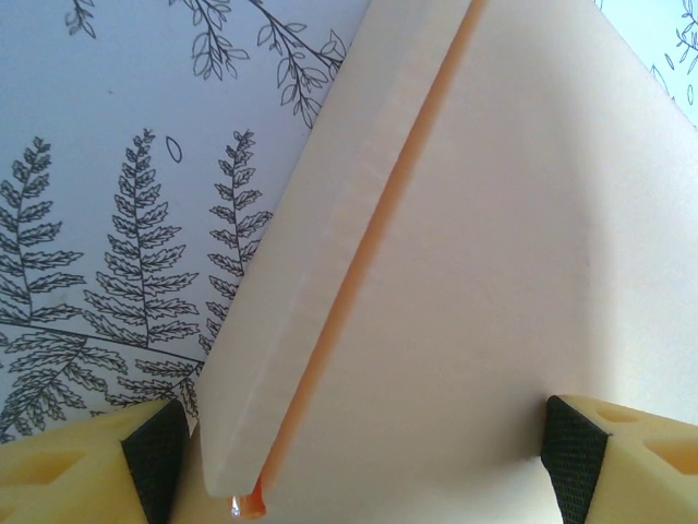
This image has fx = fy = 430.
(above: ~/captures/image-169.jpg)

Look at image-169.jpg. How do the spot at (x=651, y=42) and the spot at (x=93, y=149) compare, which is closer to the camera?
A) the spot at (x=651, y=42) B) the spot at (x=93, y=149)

B)

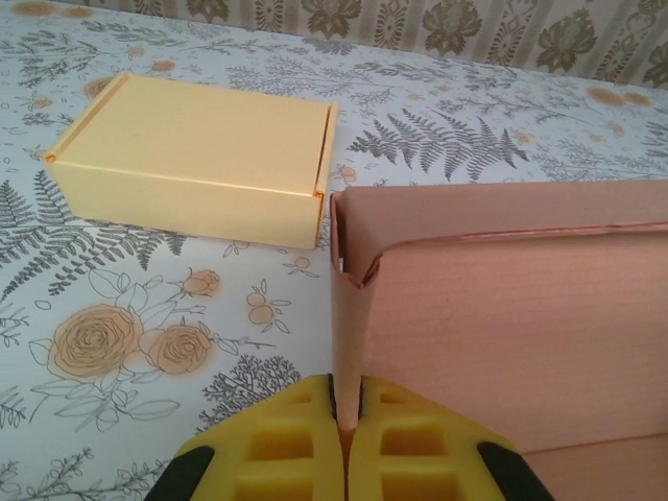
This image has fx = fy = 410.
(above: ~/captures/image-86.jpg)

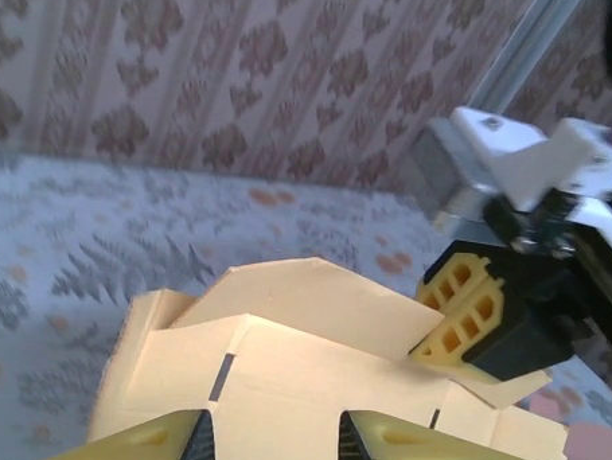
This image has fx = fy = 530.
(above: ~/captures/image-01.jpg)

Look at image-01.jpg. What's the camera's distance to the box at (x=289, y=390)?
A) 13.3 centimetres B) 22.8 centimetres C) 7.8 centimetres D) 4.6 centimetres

B)

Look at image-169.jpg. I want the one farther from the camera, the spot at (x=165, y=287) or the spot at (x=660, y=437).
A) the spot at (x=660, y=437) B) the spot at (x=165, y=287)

B)

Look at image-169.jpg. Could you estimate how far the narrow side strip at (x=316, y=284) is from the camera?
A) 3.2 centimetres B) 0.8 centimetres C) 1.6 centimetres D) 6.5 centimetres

D)

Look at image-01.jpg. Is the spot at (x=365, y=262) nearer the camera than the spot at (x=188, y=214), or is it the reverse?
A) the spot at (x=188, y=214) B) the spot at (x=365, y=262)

A)

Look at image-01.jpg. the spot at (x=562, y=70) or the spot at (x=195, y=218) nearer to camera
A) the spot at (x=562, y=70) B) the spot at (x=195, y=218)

B)

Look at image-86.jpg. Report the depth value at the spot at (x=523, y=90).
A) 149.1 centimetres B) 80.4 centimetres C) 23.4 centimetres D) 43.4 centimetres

D)

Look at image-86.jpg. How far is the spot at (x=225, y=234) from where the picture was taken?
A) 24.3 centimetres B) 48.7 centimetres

A)

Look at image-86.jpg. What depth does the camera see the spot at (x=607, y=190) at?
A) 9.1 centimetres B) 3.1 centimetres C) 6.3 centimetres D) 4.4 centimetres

A)

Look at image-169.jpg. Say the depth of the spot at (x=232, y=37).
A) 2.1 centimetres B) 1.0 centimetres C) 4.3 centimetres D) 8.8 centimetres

D)

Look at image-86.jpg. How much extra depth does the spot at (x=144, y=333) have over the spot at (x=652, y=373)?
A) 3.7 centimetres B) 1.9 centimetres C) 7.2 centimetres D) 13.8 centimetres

C)

